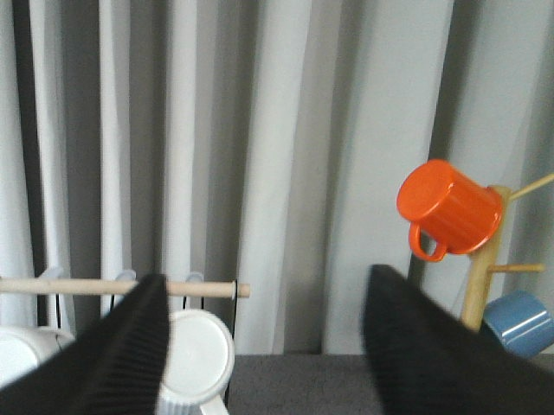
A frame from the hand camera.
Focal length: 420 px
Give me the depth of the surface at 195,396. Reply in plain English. Close to 33.5 centimeters.
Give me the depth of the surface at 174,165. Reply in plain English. Close to 50.2 centimeters.
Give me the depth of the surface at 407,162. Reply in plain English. Close to 55.1 centimeters.
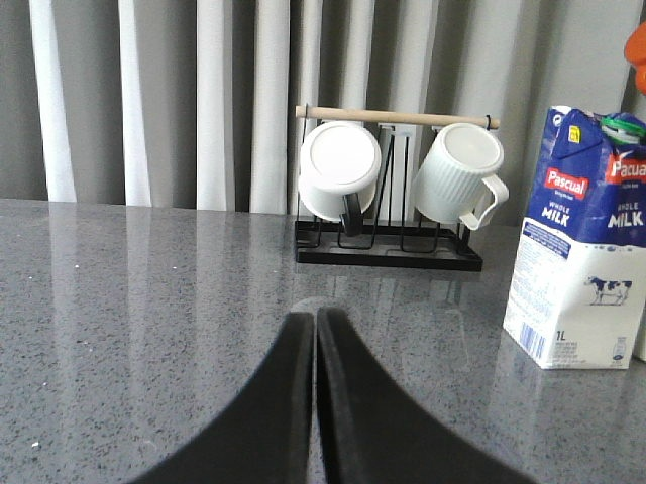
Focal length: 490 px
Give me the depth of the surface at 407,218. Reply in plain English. Close to 73.5 centimeters.
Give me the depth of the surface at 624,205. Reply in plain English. Close to 34.8 centimeters.
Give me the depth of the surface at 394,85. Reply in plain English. Close to 71.4 centimeters.
